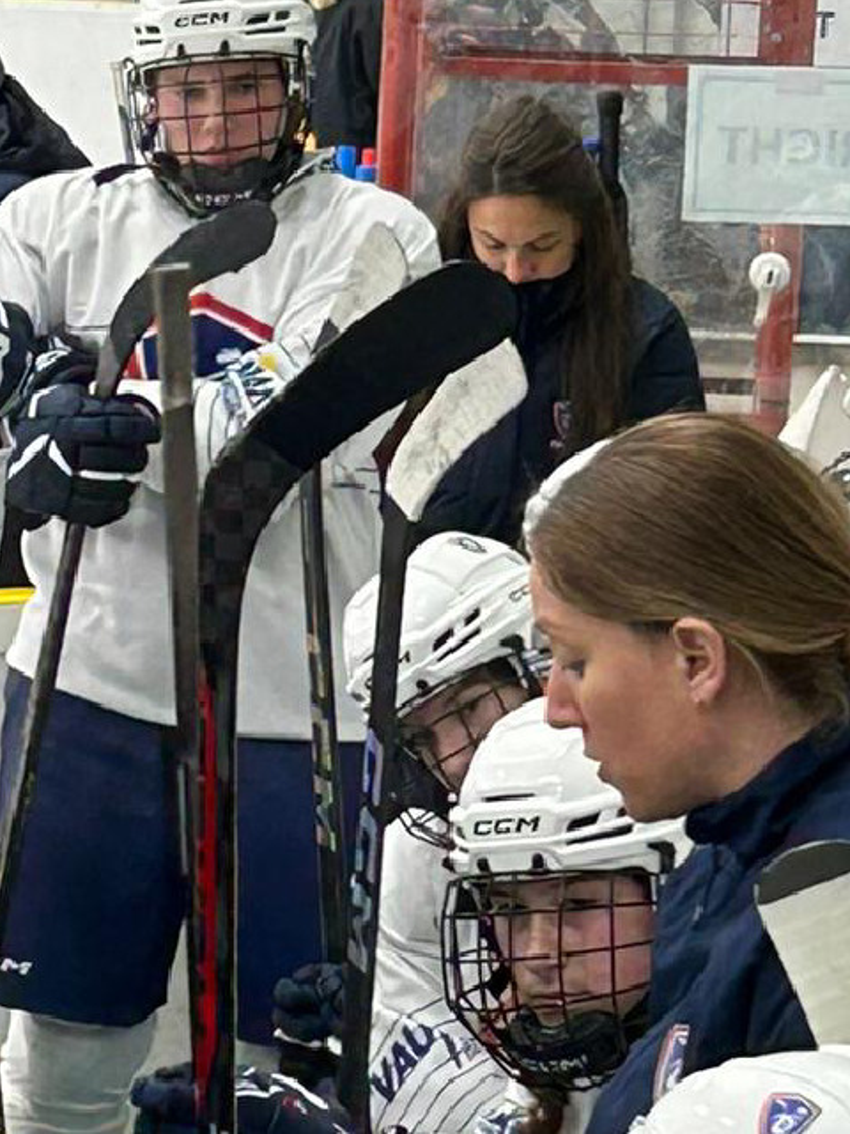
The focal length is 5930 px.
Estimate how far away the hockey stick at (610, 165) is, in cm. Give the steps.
Opposite edges: (613, 89), (620, 241)
Physical size ≈ 18.3 cm
Apparent size = √((620 − 613)² + (241 − 89)²) = 152 px
Distance = focal length × physical size / apparent size = 5930 × 18.3 / 152 = 713.9 cm
